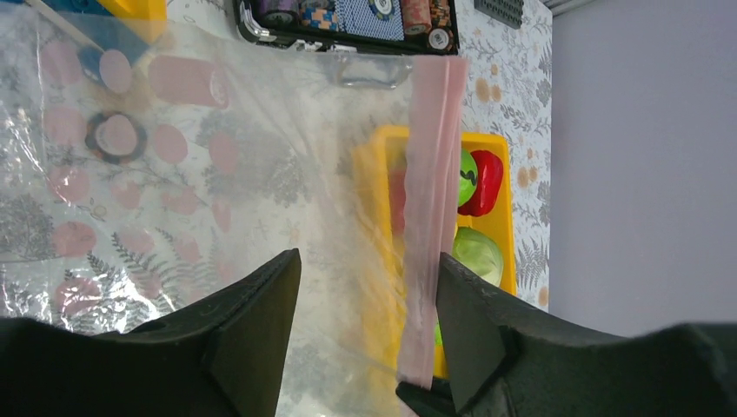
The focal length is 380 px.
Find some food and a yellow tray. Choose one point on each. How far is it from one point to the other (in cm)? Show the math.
Food: pixel (489, 165), depth ~ 48.5 cm
Yellow tray: pixel (377, 155), depth ~ 37.2 cm
Offset in the image plane ~ 14.8 cm
Depth offset = 48.5 - 37.2 = 11.3 cm
Distance = sqrt(offset in the image plane**2 + depth offset**2) = sqrt(14.8**2 + 11.3**2) = 18.6 cm
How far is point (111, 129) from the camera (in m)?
0.279
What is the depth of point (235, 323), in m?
0.079
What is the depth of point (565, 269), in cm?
75.7
